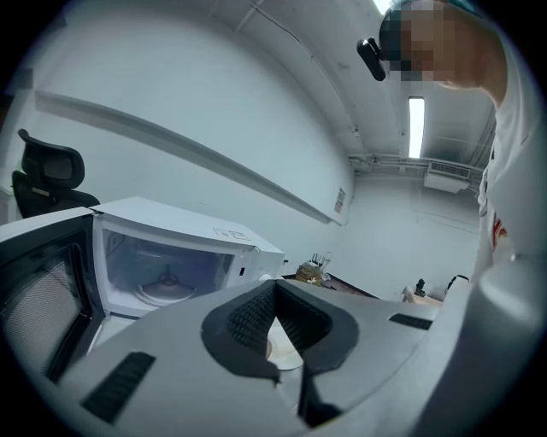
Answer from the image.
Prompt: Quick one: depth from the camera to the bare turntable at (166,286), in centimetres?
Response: ~28.9 cm

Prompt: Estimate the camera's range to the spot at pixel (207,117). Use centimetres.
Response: ~89.9 cm

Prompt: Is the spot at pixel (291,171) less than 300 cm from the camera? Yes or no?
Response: yes

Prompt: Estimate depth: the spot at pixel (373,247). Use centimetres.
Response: ~262.2 cm

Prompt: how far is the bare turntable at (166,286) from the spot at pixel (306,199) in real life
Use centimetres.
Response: ~193.4 cm

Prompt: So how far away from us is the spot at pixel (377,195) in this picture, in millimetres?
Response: ~2744 mm

